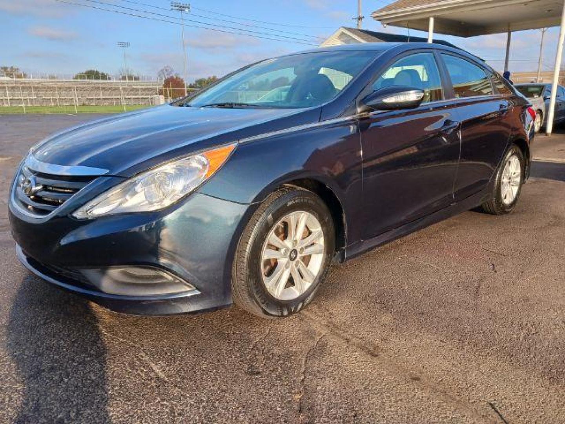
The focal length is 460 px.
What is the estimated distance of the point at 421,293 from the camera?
2961mm

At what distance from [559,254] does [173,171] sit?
3143 mm

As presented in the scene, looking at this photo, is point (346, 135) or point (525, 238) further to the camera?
point (525, 238)

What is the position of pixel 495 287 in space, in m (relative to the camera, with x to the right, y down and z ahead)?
(1.42, 0.51, 3.04)

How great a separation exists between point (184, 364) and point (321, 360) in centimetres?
66

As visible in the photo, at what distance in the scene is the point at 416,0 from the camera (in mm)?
15453

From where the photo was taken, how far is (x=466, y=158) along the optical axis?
148 inches

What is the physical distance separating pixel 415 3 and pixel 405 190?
1418 centimetres

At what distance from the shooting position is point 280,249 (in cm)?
255

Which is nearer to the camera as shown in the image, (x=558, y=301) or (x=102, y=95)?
(x=558, y=301)

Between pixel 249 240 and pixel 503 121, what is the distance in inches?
121

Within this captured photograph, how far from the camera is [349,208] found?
279cm

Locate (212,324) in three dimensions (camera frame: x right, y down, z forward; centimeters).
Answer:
(-39, 63, 255)

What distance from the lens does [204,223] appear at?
7.02ft

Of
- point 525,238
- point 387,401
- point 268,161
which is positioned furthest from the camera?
point 525,238

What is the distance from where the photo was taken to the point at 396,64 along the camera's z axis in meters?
3.29

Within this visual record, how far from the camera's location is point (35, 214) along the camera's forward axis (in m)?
2.36

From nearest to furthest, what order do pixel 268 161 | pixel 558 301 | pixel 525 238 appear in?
pixel 268 161 < pixel 558 301 < pixel 525 238

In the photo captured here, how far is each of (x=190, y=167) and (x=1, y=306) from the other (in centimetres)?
158

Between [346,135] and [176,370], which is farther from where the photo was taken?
[346,135]

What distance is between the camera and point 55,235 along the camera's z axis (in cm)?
220

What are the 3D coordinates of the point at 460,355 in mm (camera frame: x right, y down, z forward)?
(881, 710, 2270)

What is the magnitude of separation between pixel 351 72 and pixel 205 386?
7.13 feet
